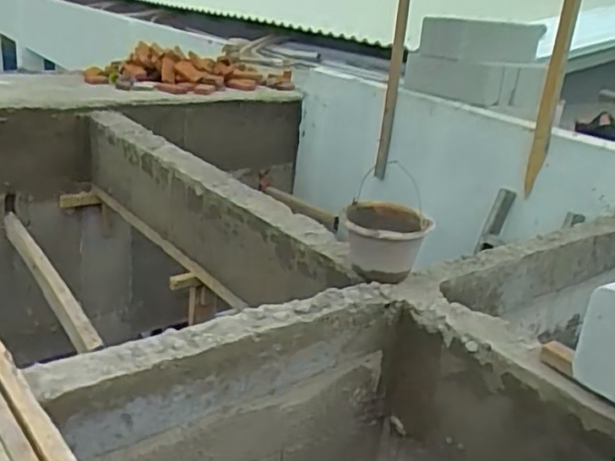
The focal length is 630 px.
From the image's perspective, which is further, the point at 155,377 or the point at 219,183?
the point at 219,183

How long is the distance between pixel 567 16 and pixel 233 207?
160.2 cm

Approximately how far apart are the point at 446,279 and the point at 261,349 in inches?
22.71

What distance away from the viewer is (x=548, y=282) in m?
2.022

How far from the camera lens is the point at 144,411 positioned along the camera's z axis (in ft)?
4.038

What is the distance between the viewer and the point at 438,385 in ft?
5.037

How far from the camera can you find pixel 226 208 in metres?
2.180

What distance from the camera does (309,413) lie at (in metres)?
1.533

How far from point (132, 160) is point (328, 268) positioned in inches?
42.83

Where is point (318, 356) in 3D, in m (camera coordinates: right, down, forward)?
(0.026, 0.296, 1.490)

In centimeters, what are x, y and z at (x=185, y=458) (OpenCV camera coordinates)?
(-25.9, 48.4, 133.8)

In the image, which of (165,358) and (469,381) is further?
(469,381)

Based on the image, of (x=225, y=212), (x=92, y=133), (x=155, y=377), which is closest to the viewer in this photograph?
(x=155, y=377)

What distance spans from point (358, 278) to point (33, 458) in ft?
3.170

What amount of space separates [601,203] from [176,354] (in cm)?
178.4

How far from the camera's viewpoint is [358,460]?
5.659ft

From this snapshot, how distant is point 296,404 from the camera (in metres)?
1.493

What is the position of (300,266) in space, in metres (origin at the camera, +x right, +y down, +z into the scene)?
(-0.021, 0.106, 1.870)

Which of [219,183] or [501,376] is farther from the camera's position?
[219,183]

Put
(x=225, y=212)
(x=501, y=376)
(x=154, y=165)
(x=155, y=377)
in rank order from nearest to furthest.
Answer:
(x=155, y=377)
(x=501, y=376)
(x=225, y=212)
(x=154, y=165)

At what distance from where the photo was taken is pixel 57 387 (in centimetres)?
110.8

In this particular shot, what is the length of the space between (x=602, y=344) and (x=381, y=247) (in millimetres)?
621

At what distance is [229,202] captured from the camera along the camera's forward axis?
84.97 inches
